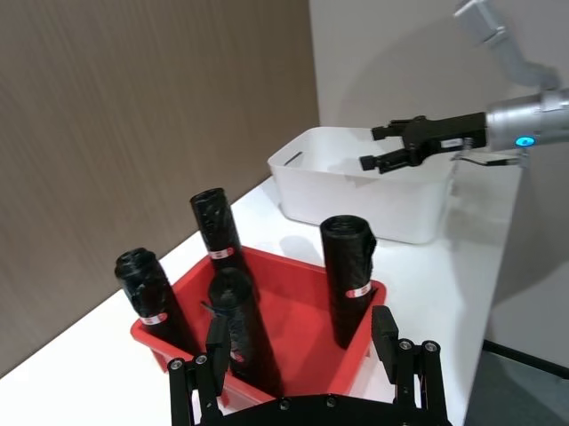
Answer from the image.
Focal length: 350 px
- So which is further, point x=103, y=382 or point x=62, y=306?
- Point x=62, y=306
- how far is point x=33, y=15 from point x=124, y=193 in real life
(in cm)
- 24.5cm
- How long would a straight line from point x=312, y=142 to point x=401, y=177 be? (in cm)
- 19.2cm
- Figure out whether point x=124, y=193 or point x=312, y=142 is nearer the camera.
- Point x=124, y=193
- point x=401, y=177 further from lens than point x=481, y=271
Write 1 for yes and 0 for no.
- 1
